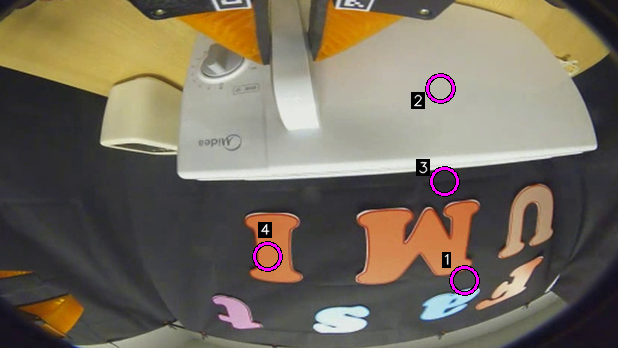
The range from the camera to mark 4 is 70.6 centimetres.
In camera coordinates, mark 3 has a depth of 62.5 centimetres.
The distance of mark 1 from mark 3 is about 40.1 centimetres.
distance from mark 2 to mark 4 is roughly 71.3 centimetres
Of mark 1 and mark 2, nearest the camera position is mark 2.
